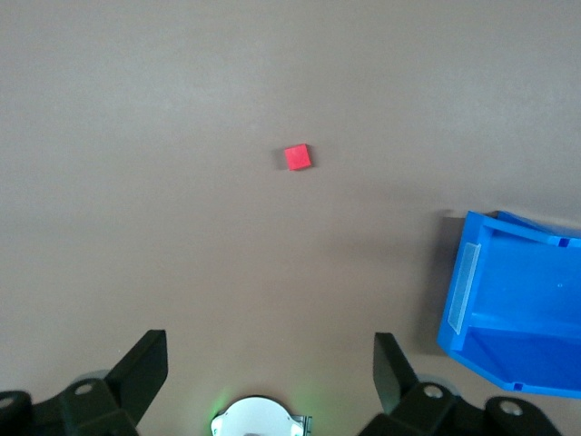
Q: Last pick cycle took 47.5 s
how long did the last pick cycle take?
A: 47.5 s
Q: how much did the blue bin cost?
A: can't tell from the photo
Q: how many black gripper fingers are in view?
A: two
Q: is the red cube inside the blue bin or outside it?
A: outside it
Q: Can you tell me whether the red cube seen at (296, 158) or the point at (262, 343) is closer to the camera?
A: The red cube seen at (296, 158)
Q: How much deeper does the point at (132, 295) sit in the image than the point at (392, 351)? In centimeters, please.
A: Approximately 52.1 centimeters
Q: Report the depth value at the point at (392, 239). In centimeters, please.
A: Approximately 60.4 centimeters
